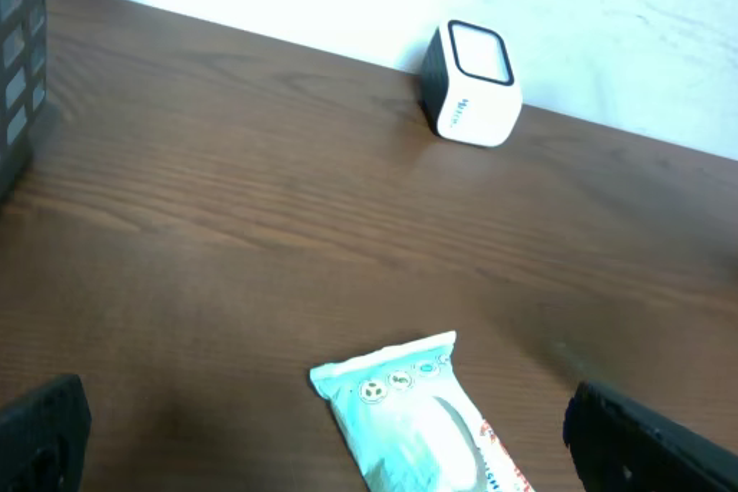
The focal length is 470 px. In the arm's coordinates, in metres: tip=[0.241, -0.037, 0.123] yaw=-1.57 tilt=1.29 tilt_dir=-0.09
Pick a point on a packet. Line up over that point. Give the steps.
Packet: at (430, 452)
Where the gripper would land: below the picture
Error right in the picture ≈ 0.075 m
Error up in the picture ≈ 0.041 m
Picture right, in the arm's axes = (cos(yaw), sin(yaw)) = (cos(-1.57), sin(-1.57)) = (0.001, -1.000)
Picture up, in the arm's axes = (-sin(yaw), cos(yaw)) = (1.000, 0.001)
Move = error right × picture right + error up × picture up = 0.075 × (0.001, -1.000) + 0.041 × (1.000, 0.001) = (0.041, -0.075) m
Target = tip + move = (0.241, -0.037) + (0.041, -0.075) = (0.282, -0.112) m
Distance to move = √(0.041² + (-0.075)²) = 0.085 m
Lined up already (within 0.02 m)? 0.085 ≥ 0.02, so no
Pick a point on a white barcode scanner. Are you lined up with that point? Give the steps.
White barcode scanner: at (471, 91)
Where the gripper would land: below the picture
Error right in the picture ≈ 0.155 m
Error up in the picture ≈ 0.390 m
Picture right, in the arm's axes = (cos(yaw), sin(yaw)) = (cos(-1.57), sin(-1.57)) = (0.001, -1.000)
Picture up, in the arm's axes = (-sin(yaw), cos(yaw)) = (1.000, 0.001)
Move = error right × picture right + error up × picture up = 0.155 × (0.001, -1.000) + 0.390 × (1.000, 0.001) = (0.390, -0.155) m
Target = tip + move = (0.241, -0.037) + (0.390, -0.155) = (0.631, -0.192) m
Distance to move = √(0.390² + (-0.155)²) = 0.420 m
Lined up (within 0.02 m)? 0.420 ≥ 0.02, so no
